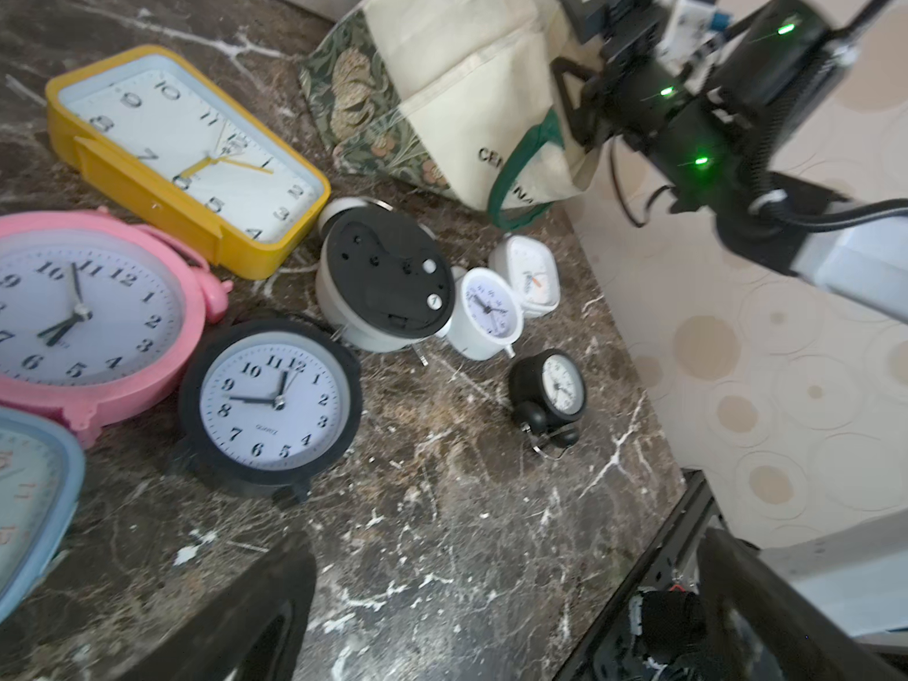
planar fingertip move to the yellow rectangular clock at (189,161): 22.4cm to the left / 6.5cm up
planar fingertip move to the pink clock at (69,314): 23.3cm to the left / 0.3cm up
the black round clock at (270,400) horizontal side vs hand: left
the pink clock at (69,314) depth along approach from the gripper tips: 12.7cm
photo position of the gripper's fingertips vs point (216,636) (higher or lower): higher
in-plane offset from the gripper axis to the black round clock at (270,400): 15.3cm to the left / 6.3cm down
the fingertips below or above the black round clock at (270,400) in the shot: below
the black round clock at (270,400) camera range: 25.3cm
